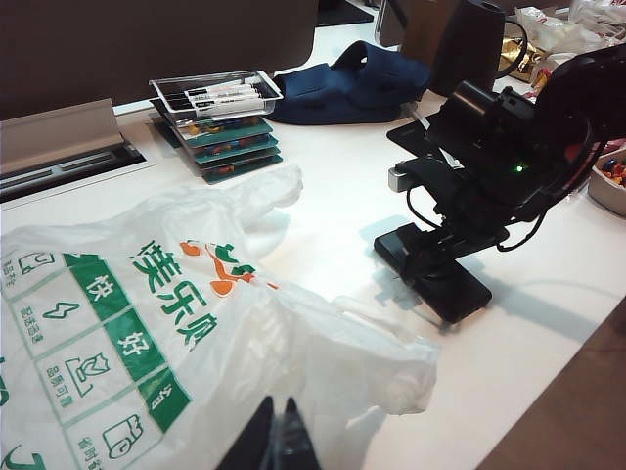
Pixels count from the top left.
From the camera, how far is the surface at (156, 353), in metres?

0.282 m

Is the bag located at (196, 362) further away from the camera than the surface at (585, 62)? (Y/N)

N

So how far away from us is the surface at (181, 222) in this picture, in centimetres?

35.2 cm

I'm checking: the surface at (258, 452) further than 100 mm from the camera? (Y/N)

N

